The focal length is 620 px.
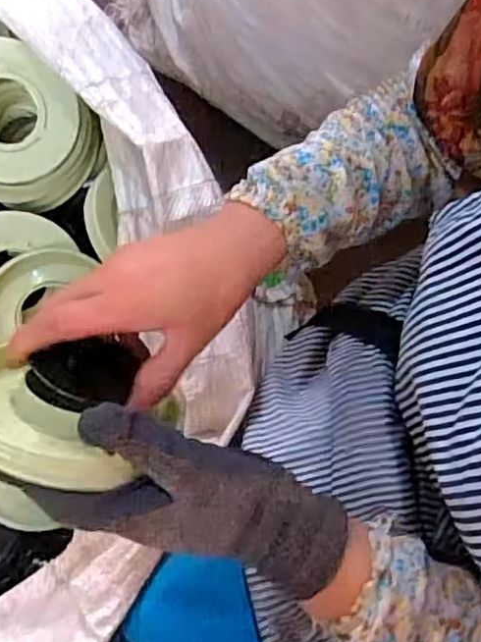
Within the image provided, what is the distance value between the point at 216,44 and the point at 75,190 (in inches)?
12.57

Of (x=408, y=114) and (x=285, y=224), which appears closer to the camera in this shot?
(x=285, y=224)

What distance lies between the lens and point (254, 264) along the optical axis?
0.368m

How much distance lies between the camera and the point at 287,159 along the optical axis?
0.396 metres

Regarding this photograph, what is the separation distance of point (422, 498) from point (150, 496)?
0.699ft

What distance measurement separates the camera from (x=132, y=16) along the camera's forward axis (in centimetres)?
110.4

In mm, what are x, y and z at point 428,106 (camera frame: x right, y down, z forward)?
(124, -142, 389)

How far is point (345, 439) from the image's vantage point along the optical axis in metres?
0.478

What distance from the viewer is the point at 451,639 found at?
33.4 centimetres

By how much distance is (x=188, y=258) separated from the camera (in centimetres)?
36.7

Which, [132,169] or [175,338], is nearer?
[175,338]

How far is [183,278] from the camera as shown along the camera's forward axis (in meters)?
0.362

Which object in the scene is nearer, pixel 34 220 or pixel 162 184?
pixel 162 184

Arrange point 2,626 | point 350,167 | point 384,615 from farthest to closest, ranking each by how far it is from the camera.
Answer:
1. point 2,626
2. point 350,167
3. point 384,615

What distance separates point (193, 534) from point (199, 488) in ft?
0.085

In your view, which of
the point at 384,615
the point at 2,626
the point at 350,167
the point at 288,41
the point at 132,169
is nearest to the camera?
the point at 384,615

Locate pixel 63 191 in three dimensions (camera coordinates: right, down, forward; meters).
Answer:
(-0.179, -0.134, 0.638)

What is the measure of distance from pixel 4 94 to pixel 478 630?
1.935 feet

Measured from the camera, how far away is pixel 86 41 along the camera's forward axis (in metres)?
0.556

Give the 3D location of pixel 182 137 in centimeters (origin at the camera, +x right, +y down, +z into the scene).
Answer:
(-5.1, -16.5, 54.3)

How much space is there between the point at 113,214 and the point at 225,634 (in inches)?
14.47

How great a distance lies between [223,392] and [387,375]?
5.71 inches

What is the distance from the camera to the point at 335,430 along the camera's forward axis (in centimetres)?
48.3
